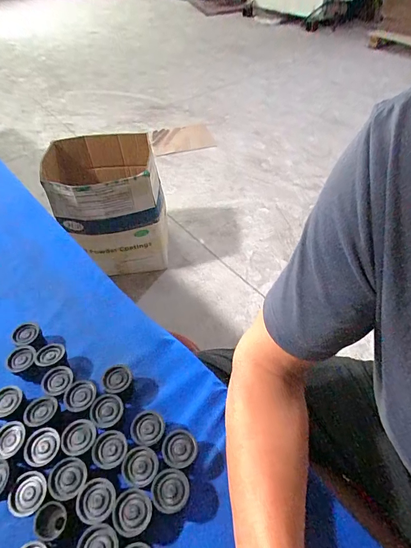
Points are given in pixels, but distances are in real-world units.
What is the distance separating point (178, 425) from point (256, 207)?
1.551 metres

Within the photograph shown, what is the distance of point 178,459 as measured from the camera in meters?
0.334

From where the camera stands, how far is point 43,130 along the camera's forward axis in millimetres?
2018

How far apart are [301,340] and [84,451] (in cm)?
24.4

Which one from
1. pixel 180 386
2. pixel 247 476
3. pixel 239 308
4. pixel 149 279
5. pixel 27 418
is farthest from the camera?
pixel 149 279

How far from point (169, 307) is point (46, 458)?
101.6cm

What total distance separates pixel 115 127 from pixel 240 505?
2.580 m

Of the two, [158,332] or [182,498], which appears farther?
[158,332]

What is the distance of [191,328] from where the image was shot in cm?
130.2

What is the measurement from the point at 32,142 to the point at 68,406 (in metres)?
2.088

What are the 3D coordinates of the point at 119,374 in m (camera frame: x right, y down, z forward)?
(-0.101, 0.118, 0.394)

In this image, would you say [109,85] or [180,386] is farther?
[109,85]

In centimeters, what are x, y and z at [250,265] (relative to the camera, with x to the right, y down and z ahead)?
(19.8, -3.7, 148.8)

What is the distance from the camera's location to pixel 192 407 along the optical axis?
396 millimetres

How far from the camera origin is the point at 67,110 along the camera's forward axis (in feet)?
6.869

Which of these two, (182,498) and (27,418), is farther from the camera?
(27,418)

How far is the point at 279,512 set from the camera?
0.907ft

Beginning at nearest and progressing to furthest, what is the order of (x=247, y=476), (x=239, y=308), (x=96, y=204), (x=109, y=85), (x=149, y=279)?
(x=247, y=476)
(x=96, y=204)
(x=239, y=308)
(x=149, y=279)
(x=109, y=85)

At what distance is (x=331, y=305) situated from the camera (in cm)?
28.3

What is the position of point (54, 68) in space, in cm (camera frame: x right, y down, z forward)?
(-95.8, -130.0, 212.1)

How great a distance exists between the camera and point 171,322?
1.309m

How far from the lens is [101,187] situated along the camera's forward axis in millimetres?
1081

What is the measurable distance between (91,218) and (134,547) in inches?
41.10
